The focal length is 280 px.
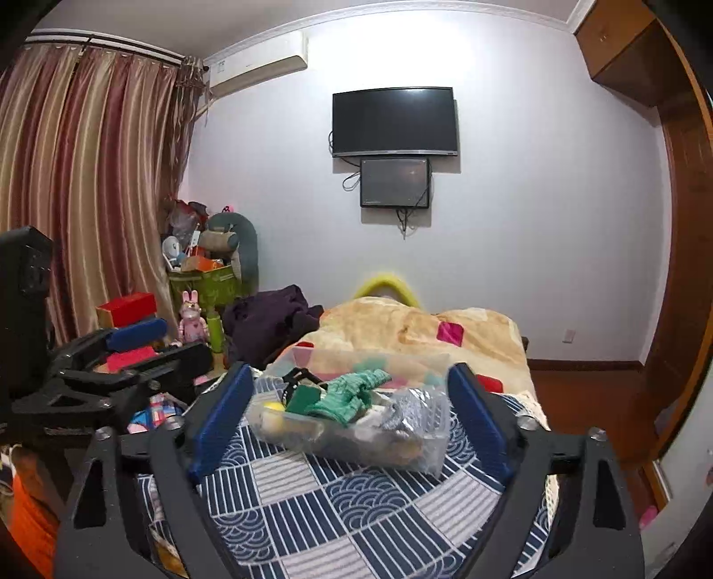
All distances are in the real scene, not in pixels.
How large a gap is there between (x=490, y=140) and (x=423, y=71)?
60.2cm

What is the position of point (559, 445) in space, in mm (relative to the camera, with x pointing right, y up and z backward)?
(71, -50, -62)

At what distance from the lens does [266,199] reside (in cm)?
176.3

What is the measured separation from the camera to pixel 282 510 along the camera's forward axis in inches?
8.81

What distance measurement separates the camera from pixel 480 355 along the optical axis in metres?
0.714

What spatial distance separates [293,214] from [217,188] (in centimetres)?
72.9

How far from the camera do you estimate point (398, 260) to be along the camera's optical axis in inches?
63.69

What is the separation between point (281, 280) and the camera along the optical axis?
6.217 feet

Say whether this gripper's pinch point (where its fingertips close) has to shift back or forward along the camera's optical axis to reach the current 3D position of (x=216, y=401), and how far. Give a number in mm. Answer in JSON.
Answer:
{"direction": "back", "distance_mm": 42}

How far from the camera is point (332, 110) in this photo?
1.401 meters

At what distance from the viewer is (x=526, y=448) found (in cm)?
6.3

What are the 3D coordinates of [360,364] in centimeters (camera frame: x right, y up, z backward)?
(1.8, -10.5, -41.9)

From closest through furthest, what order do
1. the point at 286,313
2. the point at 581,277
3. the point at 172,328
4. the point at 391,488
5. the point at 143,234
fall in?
the point at 391,488 → the point at 286,313 → the point at 581,277 → the point at 143,234 → the point at 172,328

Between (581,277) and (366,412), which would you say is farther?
(581,277)

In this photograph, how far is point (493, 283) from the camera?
4.823 ft

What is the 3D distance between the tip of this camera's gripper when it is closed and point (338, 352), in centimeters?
30.1

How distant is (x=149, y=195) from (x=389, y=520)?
212.6cm

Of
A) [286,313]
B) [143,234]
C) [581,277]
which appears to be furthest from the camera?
[143,234]

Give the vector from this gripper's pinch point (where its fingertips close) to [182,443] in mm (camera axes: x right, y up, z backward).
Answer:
(-55, -11, 62)

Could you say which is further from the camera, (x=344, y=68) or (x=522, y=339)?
(x=344, y=68)

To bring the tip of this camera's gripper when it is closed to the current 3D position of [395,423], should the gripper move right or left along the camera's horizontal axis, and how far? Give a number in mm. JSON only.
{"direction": "right", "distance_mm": 45}

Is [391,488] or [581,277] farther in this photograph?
[581,277]

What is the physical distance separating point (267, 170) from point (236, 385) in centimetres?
190.9

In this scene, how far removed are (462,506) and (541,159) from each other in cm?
172.4

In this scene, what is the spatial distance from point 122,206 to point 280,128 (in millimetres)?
1213

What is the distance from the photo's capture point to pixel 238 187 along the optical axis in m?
1.799

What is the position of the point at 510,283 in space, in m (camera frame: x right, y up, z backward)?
(0.958, 0.078, -1.438)
